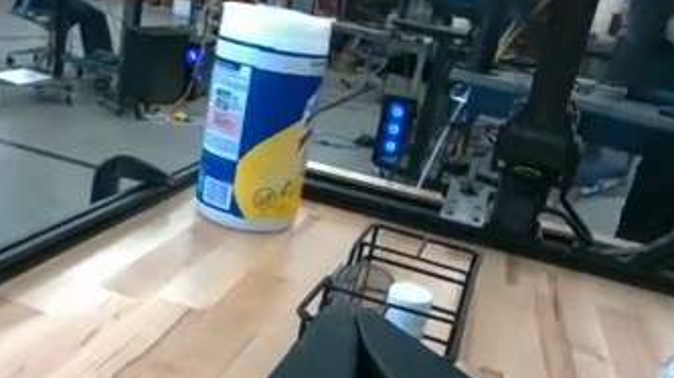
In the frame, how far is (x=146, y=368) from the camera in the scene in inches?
16.65

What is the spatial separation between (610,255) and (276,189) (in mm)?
394

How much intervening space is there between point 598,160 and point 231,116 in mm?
763

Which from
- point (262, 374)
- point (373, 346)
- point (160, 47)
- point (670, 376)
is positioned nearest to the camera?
point (373, 346)

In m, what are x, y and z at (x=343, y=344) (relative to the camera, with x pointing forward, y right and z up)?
(0.090, 0.001, -0.021)

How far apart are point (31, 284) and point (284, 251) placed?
0.809ft

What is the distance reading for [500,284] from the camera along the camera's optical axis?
2.237ft

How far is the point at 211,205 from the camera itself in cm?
68.3

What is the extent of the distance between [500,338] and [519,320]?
0.05 m

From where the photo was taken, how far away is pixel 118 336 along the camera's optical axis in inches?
17.66

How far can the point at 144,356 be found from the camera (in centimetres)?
43.4

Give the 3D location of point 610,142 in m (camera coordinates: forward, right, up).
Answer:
(1.159, 0.466, 0.078)

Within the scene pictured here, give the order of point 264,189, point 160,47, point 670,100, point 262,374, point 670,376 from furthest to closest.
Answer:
point 160,47
point 670,100
point 264,189
point 670,376
point 262,374

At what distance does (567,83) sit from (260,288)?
375mm

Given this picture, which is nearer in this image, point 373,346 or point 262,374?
point 373,346

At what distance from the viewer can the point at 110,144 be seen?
3539mm

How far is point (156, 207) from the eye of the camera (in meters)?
0.69

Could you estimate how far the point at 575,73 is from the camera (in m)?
0.68

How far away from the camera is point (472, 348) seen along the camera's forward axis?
0.54 metres

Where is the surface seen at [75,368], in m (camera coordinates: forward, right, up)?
(0.405, -0.168, -0.116)

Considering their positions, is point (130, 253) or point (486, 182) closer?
point (130, 253)

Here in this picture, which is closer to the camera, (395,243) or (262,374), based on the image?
(262,374)

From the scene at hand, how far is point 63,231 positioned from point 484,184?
0.49m
